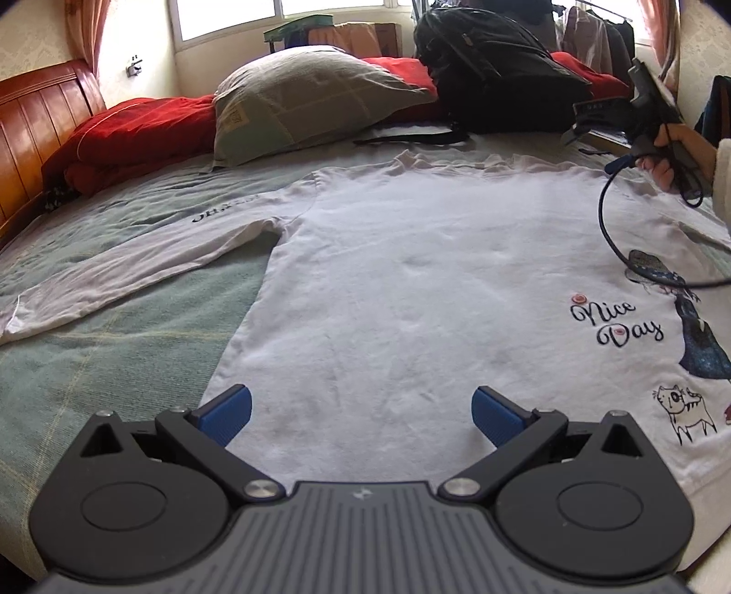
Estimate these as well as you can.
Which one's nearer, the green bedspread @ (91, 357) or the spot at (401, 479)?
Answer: the spot at (401, 479)
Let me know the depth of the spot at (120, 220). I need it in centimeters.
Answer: 43.6 centimeters
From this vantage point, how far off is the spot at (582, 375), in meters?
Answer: 0.161 meters
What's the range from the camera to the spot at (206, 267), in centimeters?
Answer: 28.5 centimeters
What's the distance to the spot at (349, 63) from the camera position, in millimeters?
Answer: 596 millimeters
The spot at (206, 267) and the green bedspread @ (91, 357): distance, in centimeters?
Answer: 13.1 centimeters
